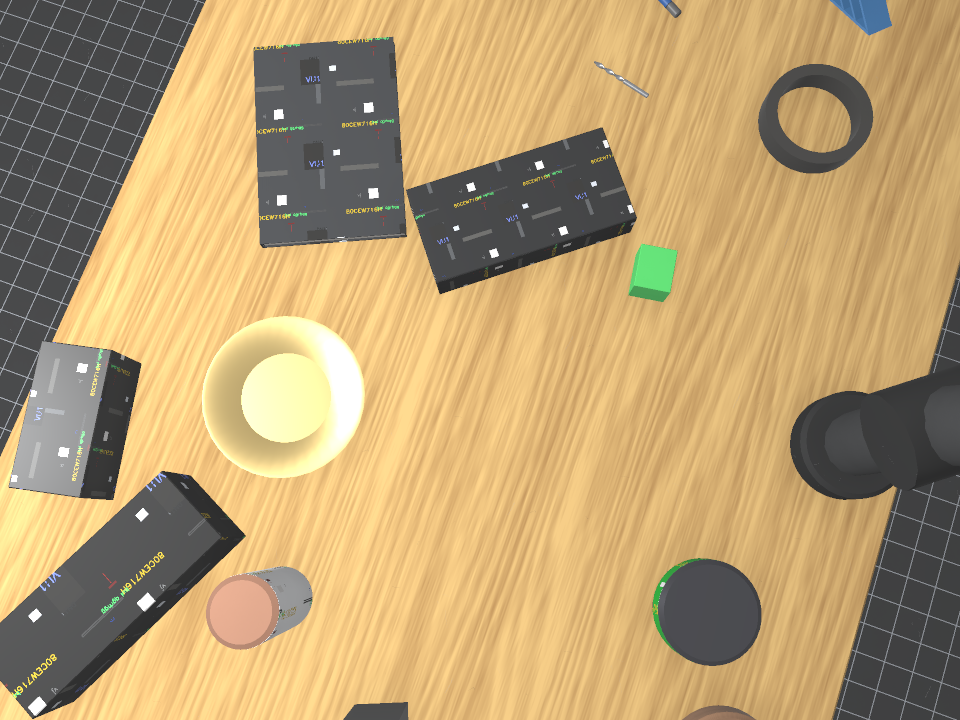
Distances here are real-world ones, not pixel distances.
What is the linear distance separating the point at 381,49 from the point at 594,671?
0.597 m

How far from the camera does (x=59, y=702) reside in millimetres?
732

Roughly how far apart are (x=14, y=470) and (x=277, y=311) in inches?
9.95

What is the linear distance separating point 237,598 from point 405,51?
20.77 inches

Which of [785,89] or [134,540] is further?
[785,89]

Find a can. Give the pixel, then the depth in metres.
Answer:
(707, 611), 0.748 metres

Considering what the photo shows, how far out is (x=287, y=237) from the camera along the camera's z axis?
833mm

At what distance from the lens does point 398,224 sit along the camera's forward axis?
0.834m

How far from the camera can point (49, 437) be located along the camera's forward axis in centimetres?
74.9

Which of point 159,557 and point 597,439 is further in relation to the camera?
point 597,439

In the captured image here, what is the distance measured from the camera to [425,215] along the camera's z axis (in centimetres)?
80.4

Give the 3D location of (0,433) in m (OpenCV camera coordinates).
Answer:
(-0.775, 0.119, 1.476)

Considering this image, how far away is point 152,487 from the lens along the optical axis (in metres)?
0.734

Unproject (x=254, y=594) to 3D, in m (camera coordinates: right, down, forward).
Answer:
(-0.163, 0.169, 0.659)

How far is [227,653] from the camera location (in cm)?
78.1

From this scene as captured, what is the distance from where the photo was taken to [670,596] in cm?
75.0

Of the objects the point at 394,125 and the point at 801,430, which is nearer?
the point at 801,430

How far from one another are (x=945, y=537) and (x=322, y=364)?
1.096 m
